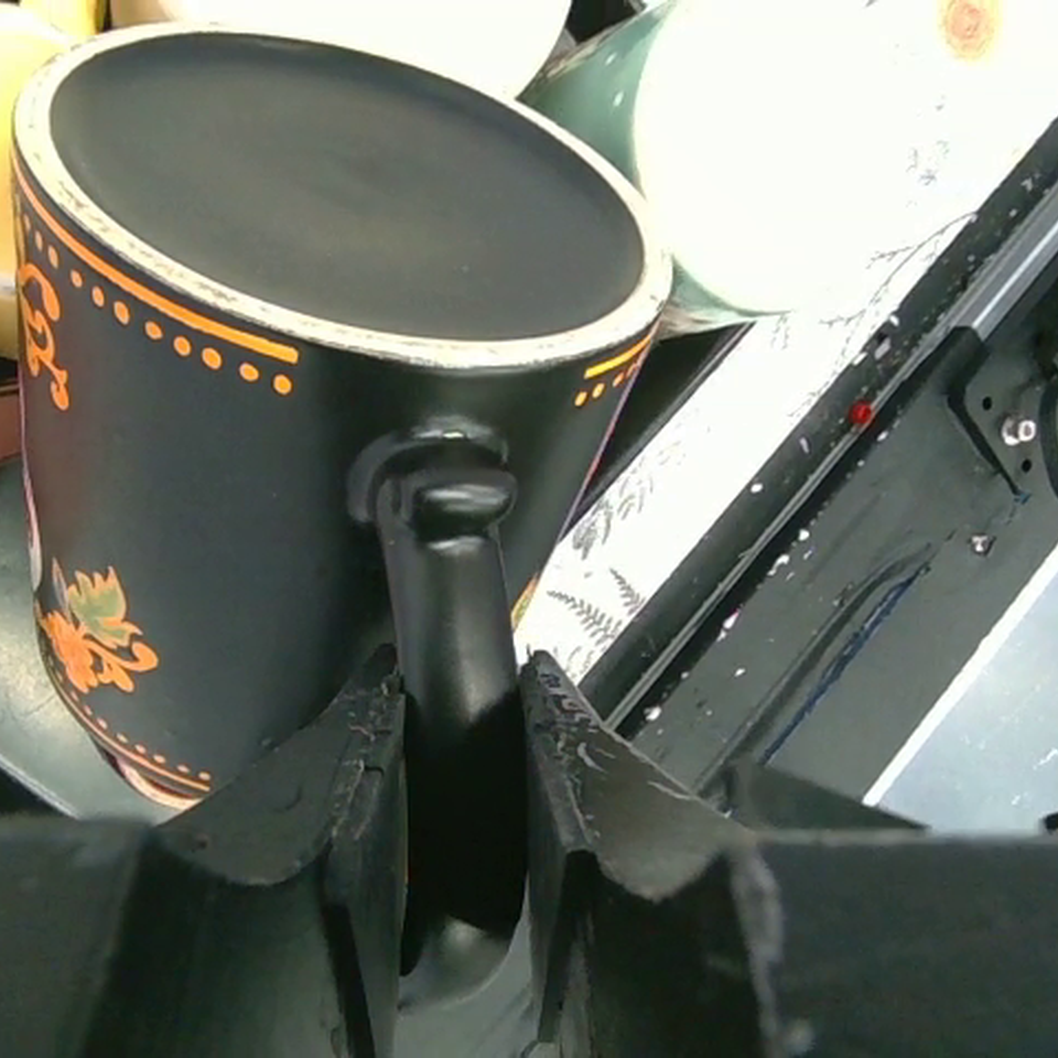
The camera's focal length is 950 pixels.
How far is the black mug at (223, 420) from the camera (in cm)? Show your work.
Real span ≈ 8.4 cm
Endpoints: (25, 387), (584, 480)
Span in pixels = sqrt((584 - 25)^2 + (480 - 387)^2) = 567 px
Depth = focal length * real span / span in pixels = 950 * 8.4 / 567 = 14.1 cm
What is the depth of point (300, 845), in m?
0.070
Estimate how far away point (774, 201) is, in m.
0.213
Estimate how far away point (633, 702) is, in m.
0.390
